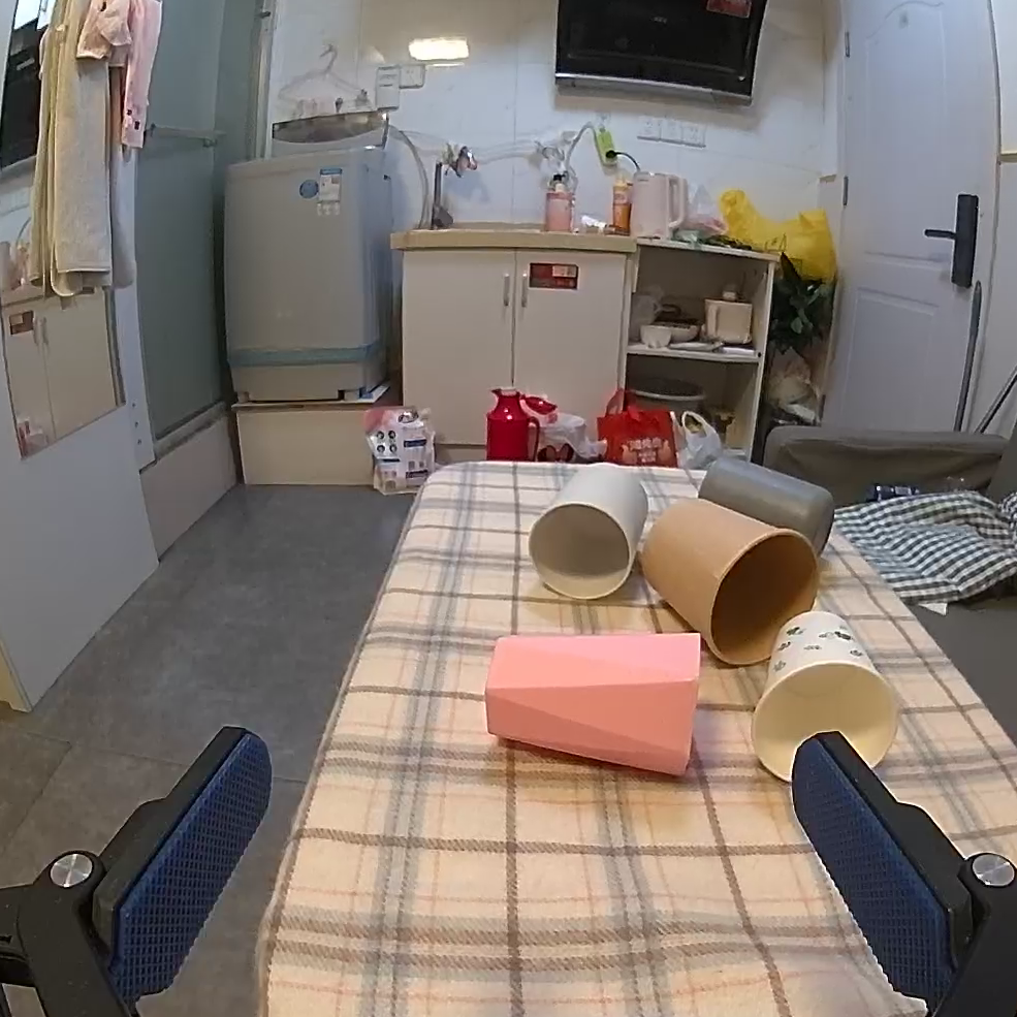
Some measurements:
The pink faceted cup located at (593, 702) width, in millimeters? 57 millimeters
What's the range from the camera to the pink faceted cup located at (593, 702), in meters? 0.271 meters
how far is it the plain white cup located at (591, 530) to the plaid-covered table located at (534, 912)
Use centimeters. 25.8 centimeters
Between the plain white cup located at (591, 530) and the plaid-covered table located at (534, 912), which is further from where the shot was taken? the plain white cup
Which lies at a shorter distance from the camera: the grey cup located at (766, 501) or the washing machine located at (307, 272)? the grey cup
